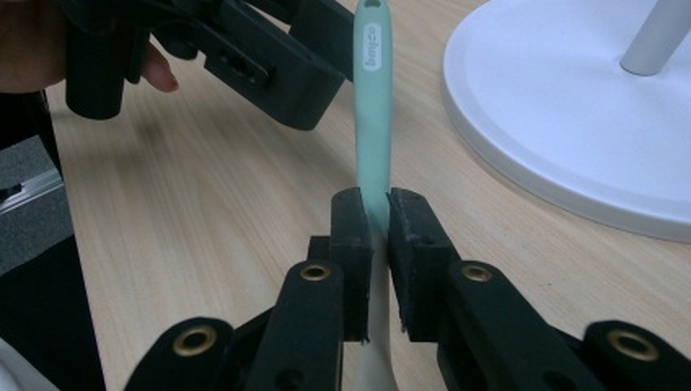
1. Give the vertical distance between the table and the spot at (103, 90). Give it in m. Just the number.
0.047
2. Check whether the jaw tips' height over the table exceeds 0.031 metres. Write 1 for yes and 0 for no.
1
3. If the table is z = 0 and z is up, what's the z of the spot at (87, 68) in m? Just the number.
0.058
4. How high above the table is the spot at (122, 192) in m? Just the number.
0.000
